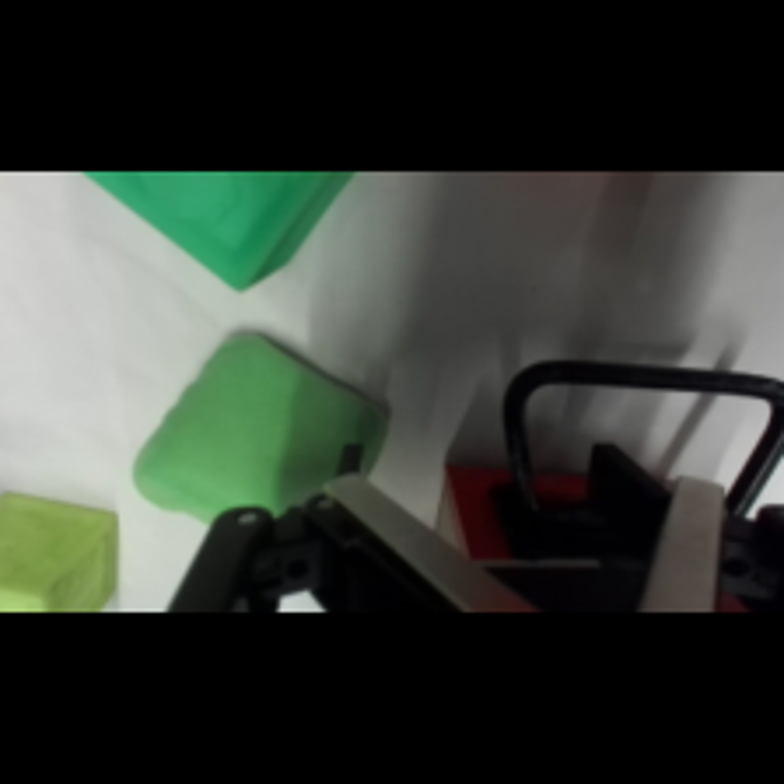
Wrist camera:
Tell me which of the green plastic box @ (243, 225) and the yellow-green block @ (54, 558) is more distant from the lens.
the yellow-green block
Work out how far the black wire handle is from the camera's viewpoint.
6.2 inches
